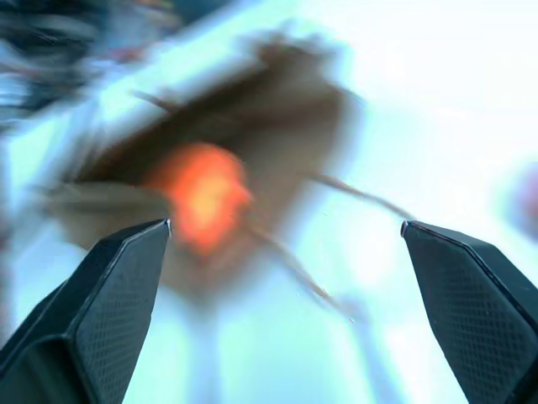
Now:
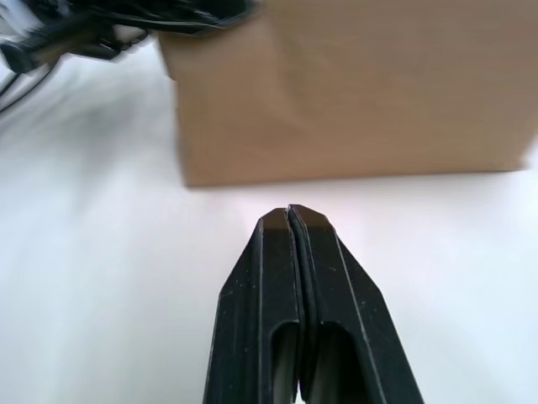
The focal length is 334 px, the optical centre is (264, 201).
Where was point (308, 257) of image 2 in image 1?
on the gripper
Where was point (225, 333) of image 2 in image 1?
on the gripper
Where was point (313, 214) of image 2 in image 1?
on the gripper
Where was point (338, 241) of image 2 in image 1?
on the gripper
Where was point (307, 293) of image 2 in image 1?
on the gripper
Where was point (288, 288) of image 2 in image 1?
on the gripper
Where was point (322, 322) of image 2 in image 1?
on the gripper
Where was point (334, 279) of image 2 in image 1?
on the gripper
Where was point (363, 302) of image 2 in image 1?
on the gripper
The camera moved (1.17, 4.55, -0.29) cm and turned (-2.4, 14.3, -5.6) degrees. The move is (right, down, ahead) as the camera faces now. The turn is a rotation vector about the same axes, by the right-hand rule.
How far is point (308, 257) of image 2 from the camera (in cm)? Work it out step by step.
In image 1: it moves with the camera, so can't triangulate
Depth ~ 6.6 cm
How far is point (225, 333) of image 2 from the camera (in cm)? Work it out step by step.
In image 1: it moves with the camera, so can't triangulate
Depth ~ 5.7 cm
